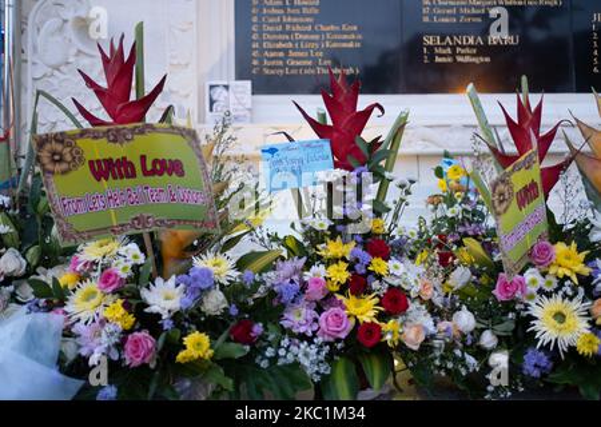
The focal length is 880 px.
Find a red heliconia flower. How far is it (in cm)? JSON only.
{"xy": [528, 140], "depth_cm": 170.9}
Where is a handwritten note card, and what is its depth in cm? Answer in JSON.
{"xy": [295, 163], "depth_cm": 169.8}
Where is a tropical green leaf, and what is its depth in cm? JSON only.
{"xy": [258, 260], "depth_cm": 169.1}
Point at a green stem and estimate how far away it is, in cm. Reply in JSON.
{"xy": [394, 151], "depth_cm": 171.7}
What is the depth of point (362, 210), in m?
1.665
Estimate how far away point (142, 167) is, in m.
1.545
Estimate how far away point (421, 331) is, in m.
1.546
